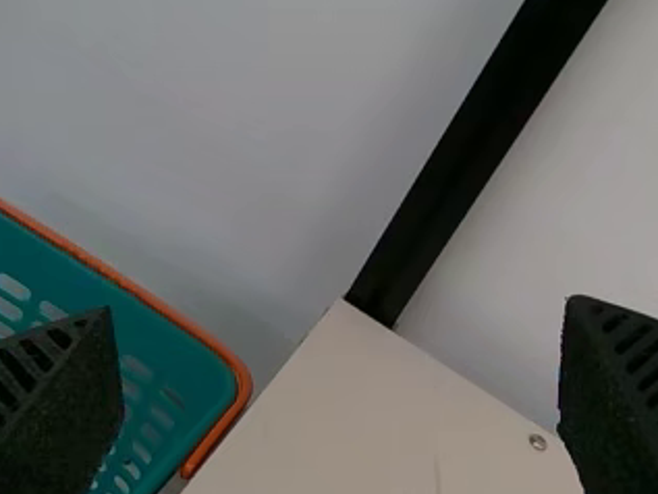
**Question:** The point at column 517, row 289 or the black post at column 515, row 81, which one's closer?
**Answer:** the black post at column 515, row 81

